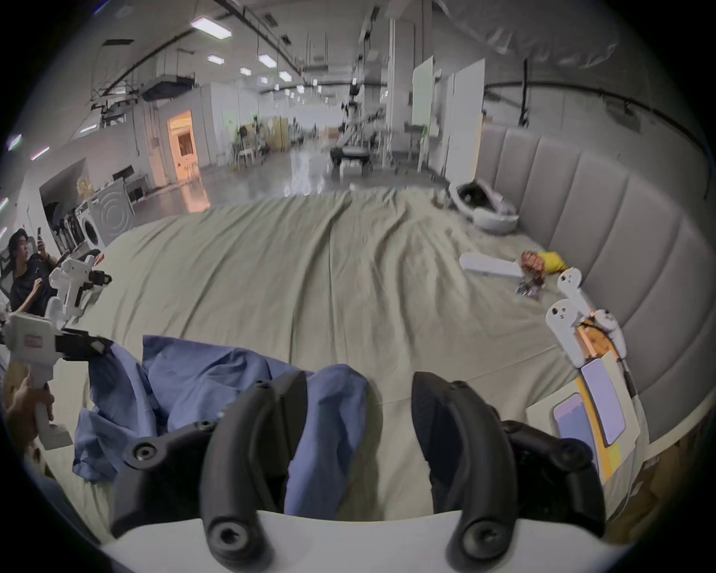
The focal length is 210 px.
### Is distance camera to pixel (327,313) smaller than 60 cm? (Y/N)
Y

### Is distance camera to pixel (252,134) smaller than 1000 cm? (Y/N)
Y

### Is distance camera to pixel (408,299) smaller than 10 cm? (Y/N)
N

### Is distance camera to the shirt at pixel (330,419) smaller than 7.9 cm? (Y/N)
N

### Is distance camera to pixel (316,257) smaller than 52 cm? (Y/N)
Y

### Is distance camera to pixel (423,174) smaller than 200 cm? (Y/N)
N

